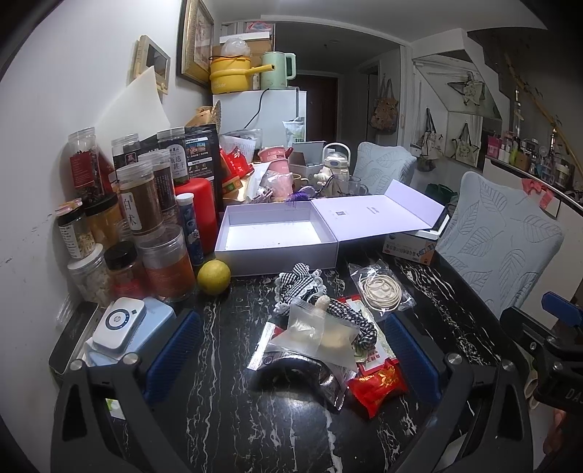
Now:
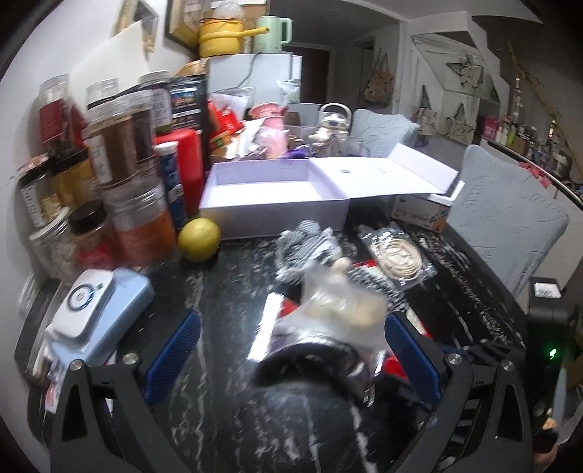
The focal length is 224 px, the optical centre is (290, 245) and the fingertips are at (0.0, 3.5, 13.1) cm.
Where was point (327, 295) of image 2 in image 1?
[302, 324]
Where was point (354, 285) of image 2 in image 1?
[330, 317]
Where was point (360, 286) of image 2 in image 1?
[338, 317]
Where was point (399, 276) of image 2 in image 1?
[380, 307]
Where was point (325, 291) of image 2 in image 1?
[300, 321]
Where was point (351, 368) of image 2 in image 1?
[323, 379]
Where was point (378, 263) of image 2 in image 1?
[362, 297]
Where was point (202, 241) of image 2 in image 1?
[216, 279]
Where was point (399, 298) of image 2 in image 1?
[369, 328]
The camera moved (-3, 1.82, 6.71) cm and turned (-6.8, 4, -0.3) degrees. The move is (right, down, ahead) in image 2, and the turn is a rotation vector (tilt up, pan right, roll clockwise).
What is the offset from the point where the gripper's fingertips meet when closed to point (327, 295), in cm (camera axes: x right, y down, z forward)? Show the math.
In image 1: (302, 324)
Lens distortion: small
Corrected for the turn = (302, 324) rotated by (6.8, -4, 0.3) degrees = (286, 295)
Disparity in x = 286 − 327 = -41 px
Pixels from centre = 286 − 290 = -4 px
Depth = (focal length × move right − pixels from centre × move ahead) ÷ disparity = (224 × (-3) − (-4) × 6.71) ÷ (-41) = (-672 − (-26.84)) ÷ (-41) = -645.16 ÷ (-41) = 15.7 cm
Right of the camera = (x − centre x) × depth ÷ focal length = (327 − 290) × 15.7 ÷ 224 = 2.6 cm
Down from the camera = (y − centre y) × depth ÷ focal length = (295 − 245) × 15.7 ÷ 224 = 3.5 cm
From the fingertips = (right, down, depth) − fingertips = (2.6, 3.5, 15.7) − (0.0, 3.5, 13.1) = (2.6, 0.0, 2.6) cm
If I closed now, would that point be between the fingertips? no
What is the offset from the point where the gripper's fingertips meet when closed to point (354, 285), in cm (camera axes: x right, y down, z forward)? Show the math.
In image 1: (330, 317)
Lens distortion: small
Corrected for the turn = (330, 317) rotated by (6.8, -4, 0.3) degrees = (313, 288)
Disparity in x = 313 − 354 = -41 px
Pixels from centre = 313 − 290 = 23 px
Depth = (focal length × move right − pixels from centre × move ahead) ÷ disparity = (224 × (-3) − 23 × 6.71) ÷ (-41) = (-672 − 154.33) ÷ (-41) = -826.33 ÷ (-41) = 20.2 cm
Right of the camera ≈ 6.0 cm
Down from the camera ≈ 3.7 cm
From the fingertips = (right, down, depth) − fingertips = (6.0, 3.7, 20.2) − (0.0, 3.5, 13.1) = (6.0, 0.2, 7.1) cm
If I closed now, would that point be between the fingertips? no
